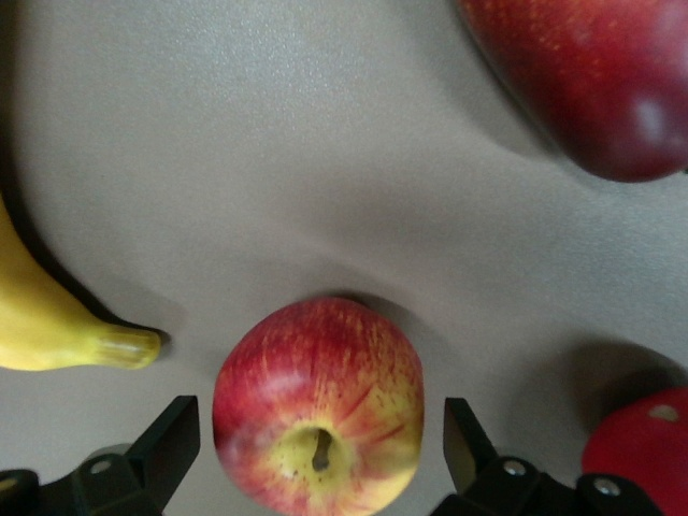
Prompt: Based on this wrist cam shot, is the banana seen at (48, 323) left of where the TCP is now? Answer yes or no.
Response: Yes.

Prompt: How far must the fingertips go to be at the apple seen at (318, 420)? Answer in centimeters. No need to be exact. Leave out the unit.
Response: 5

